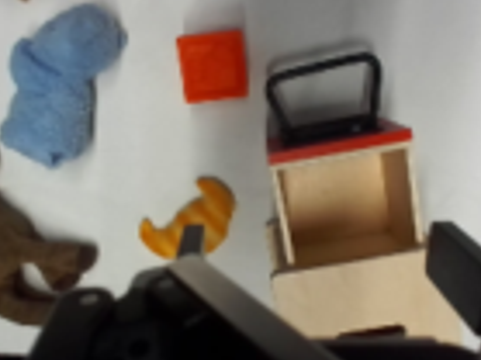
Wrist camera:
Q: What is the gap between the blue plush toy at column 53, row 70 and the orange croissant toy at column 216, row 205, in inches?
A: 4
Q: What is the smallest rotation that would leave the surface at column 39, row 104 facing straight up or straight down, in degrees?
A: 22
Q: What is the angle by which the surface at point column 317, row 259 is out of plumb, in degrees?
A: 11
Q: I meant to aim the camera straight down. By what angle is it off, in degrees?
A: 19
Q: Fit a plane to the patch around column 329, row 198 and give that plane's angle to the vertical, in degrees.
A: 87
